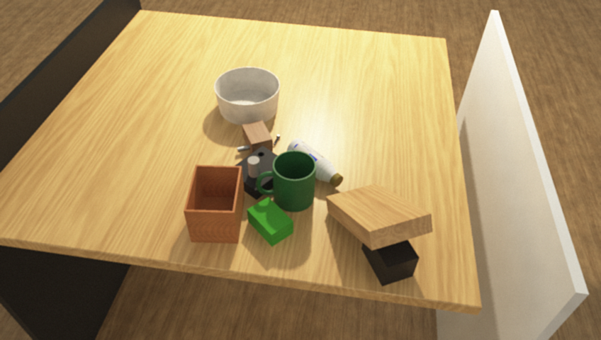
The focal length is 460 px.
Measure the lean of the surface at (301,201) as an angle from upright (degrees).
0
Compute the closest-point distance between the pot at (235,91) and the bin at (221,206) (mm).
237
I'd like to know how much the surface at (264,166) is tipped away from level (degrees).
0
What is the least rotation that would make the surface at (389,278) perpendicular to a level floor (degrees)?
0
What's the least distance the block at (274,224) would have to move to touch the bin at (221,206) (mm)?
14
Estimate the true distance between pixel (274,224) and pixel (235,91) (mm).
503
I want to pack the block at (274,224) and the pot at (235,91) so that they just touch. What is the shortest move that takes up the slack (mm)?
276
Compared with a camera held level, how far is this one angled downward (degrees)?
45
